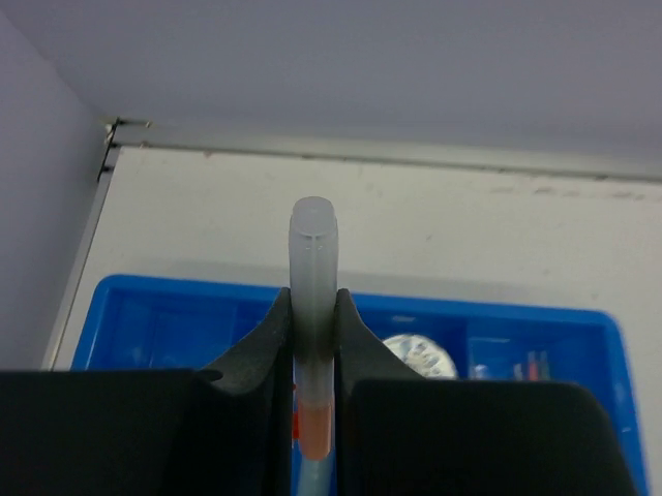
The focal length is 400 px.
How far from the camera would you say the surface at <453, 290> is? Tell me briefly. 34.9 centimetres.
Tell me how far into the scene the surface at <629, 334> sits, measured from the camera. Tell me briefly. 33.4 centimetres, roughly.
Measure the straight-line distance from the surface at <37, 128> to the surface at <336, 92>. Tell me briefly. Roughly 27.0 centimetres.
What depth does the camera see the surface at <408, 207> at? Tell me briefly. Roughly 37.8 centimetres from the viewpoint.
